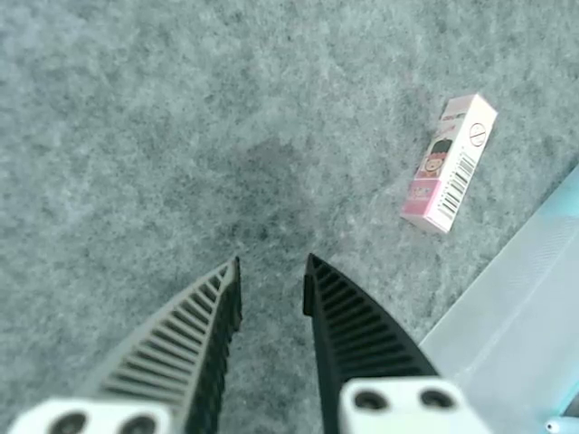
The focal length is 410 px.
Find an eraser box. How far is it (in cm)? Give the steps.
Position in the image: (450, 163)
Edges: (426, 151), (474, 171)
Apparent size = sqrt((474 - 426)^2 + (171 - 151)^2) = 52 px
Physical size: about 2.6 cm
Depth = focal length * physical size / apparent size = 410 * 2.6 / 52 = 20.5 cm
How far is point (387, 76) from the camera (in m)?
0.200
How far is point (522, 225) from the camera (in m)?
0.255
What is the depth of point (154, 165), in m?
0.150
